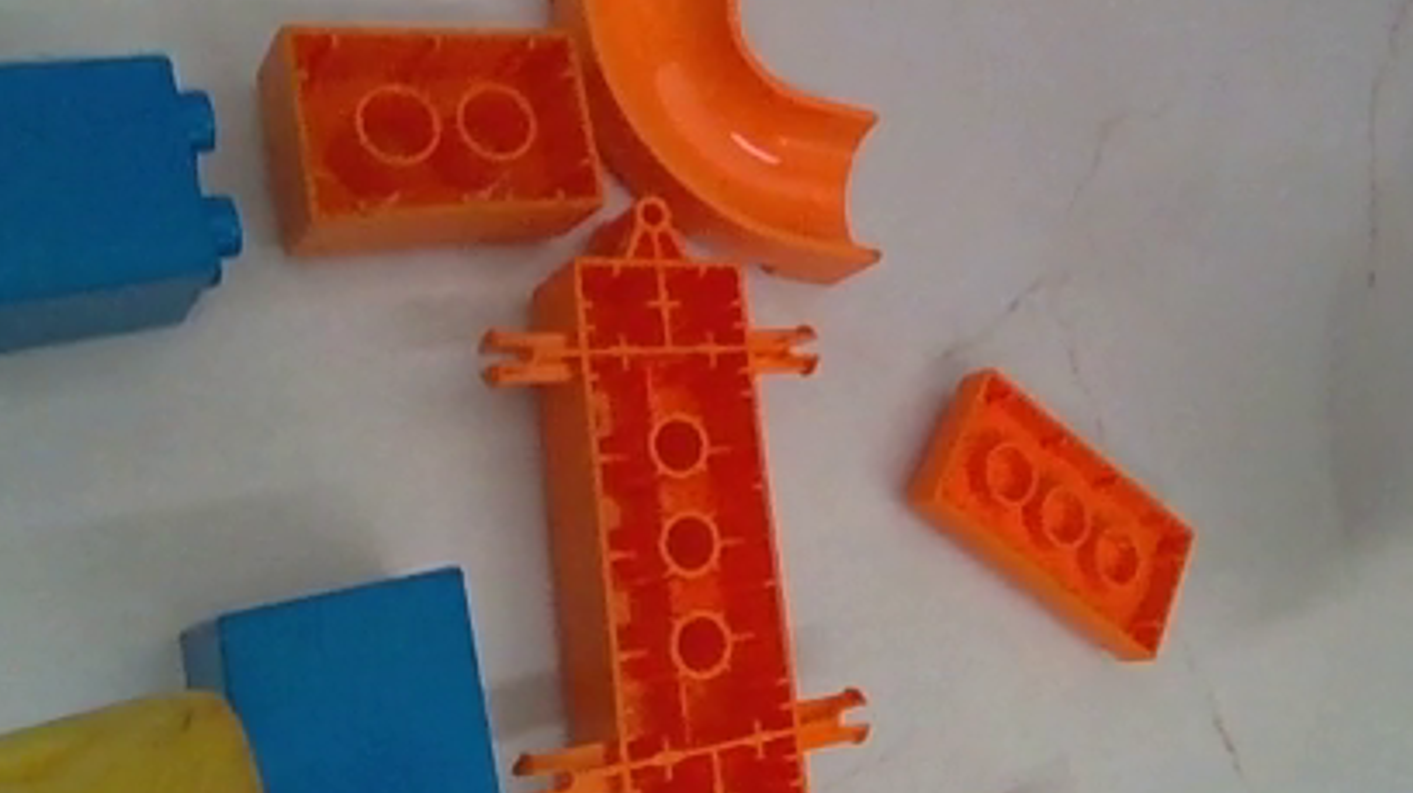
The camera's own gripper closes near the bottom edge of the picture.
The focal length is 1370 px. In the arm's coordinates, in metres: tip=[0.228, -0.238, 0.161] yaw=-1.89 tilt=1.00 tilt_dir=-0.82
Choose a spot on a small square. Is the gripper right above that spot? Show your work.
Small square: at (348, 687)
Going straight down, the gripper lands at: (421, 782)
Gap right in the image ≈ -0.011 m
Gap up in the image ≈ 0.012 m
Image right, in the arm's axes = (cos(yaw), sin(yaw)) = (cos(-1.89), sin(-1.89)) = (-0.314, -0.949)
Image up, in the arm's axes = (-sin(yaw), cos(yaw)) = (0.949, -0.314)
Move = gap right × image right + gap up × image up = -0.011 × (-0.314, -0.949) + 0.012 × (0.949, -0.314) = (0.015, 0.007) m
Target = tip + move = (0.228, -0.238) + (0.015, 0.007) = (0.243, -0.231) m
Length of the move = √(0.015² + 0.007²) = 0.017 m
Lined up (within 0.02 m)? 0.017 < 0.02, so yes
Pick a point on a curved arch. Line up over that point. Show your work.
Curved arch: at (749, 154)
Going straight down, the gripper lands at: (421, 782)
Gap right in the image ≈ 0.054 m
Gap up in the image ≈ 0.114 m
Image right, in the arm's axes = (cos(yaw), sin(yaw)) = (cos(-1.89), sin(-1.89)) = (-0.314, -0.949)
Image up, in the arm's axes = (-sin(yaw), cos(yaw)) = (0.949, -0.314)
Move = gap right × image right + gap up × image up = 0.054 × (-0.314, -0.949) + 0.114 × (0.949, -0.314) = (0.091, -0.087) m
Target = tip + move = (0.228, -0.238) + (0.091, -0.087) = (0.319, -0.325) m
Length of the move = √(0.091² + (-0.087)²) = 0.126 m
Lined up before the move (within 0.02 m)? 0.126 ≥ 0.02, so no
